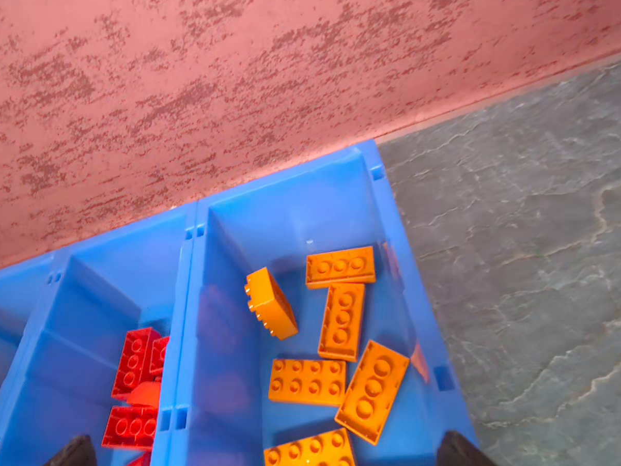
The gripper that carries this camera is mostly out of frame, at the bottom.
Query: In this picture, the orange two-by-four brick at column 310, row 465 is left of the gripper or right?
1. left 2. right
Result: 2. right
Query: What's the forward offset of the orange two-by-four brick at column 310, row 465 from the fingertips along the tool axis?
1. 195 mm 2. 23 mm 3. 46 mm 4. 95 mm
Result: 4. 95 mm
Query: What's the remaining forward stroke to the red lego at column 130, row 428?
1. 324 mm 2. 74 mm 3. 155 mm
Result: 3. 155 mm
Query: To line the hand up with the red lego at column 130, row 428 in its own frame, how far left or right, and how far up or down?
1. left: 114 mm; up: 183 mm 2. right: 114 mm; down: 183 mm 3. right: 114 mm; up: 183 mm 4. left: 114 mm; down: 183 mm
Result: 4. left: 114 mm; down: 183 mm
